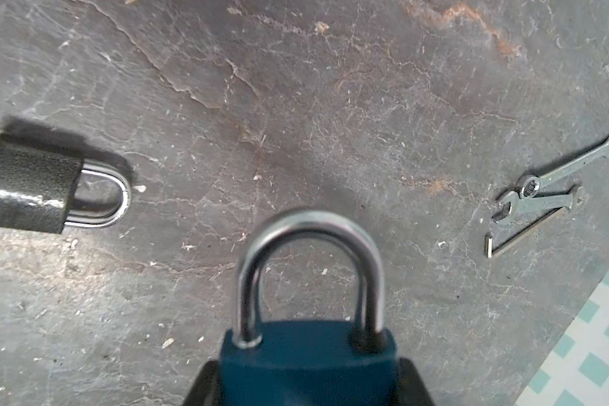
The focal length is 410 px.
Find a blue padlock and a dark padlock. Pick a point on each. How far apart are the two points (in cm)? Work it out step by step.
Blue padlock: pixel (307, 382), depth ≈ 7.7 cm
Dark padlock: pixel (33, 178), depth ≈ 14.9 cm
Difference across the image ≈ 10.5 cm
Depth difference = 14.9 - 7.7 = 7.2 cm
Straight-line distance = √(difference across the image² + depth difference²) = √(10.5² + 7.2²) = 12.7 cm
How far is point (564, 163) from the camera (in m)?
0.387
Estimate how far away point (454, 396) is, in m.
0.440
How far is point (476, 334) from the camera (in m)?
0.416
